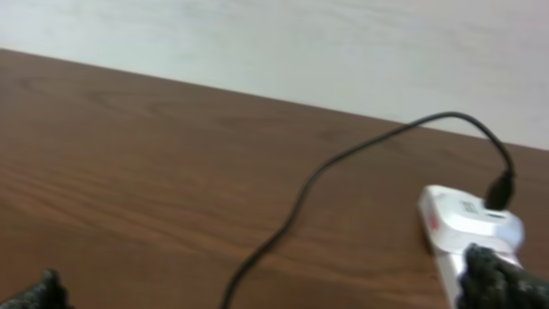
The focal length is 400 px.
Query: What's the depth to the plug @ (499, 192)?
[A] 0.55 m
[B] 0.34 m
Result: [B] 0.34 m
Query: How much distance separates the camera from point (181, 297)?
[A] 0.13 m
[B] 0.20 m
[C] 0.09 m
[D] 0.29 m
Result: [D] 0.29 m
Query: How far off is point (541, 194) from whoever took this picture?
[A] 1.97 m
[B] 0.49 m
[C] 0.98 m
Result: [B] 0.49 m
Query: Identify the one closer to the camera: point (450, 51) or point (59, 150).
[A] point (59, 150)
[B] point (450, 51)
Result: [A] point (59, 150)
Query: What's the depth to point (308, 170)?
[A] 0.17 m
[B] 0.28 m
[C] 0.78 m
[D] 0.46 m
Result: [D] 0.46 m
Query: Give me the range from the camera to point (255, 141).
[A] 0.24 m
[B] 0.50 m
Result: [B] 0.50 m
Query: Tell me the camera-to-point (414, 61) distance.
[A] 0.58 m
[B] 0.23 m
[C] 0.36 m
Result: [A] 0.58 m
